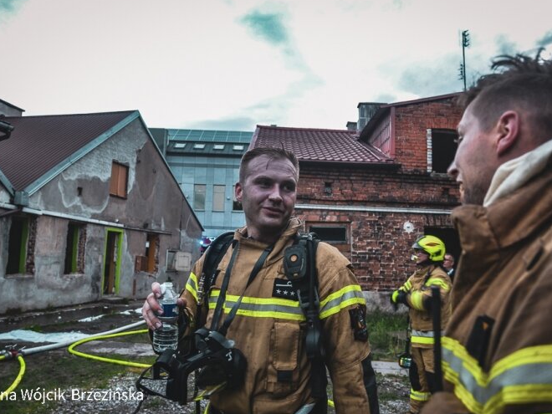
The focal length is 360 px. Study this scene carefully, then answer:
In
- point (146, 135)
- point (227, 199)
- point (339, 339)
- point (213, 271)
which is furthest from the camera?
point (227, 199)

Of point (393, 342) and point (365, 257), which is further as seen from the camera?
point (365, 257)

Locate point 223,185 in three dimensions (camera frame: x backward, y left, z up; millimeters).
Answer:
(-32105, 4635, 1933)

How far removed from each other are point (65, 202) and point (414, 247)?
1149 centimetres

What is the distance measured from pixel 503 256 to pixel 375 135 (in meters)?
12.4

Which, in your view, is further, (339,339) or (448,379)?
(339,339)

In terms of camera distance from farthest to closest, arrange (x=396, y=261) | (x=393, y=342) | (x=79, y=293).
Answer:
(x=79, y=293) > (x=396, y=261) > (x=393, y=342)

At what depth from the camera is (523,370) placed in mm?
797

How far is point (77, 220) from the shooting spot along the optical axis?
12757 mm

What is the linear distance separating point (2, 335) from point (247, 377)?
29.2 feet

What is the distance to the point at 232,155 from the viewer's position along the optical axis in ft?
106

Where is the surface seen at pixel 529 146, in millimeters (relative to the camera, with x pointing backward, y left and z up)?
(-1140, -804, 191)

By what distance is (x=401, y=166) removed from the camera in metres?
10.7

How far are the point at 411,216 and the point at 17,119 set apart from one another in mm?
17108

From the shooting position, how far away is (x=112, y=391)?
4998mm

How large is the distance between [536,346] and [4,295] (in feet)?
41.1

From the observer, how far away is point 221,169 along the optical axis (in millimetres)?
32312

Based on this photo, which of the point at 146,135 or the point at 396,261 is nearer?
the point at 396,261

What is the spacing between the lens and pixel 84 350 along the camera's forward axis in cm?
705

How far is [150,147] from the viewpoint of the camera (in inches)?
692

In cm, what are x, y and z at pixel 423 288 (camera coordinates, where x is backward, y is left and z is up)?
(-528, -215, -118)

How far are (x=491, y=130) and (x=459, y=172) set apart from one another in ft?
0.66

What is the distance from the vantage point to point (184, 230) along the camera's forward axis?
20.5 m
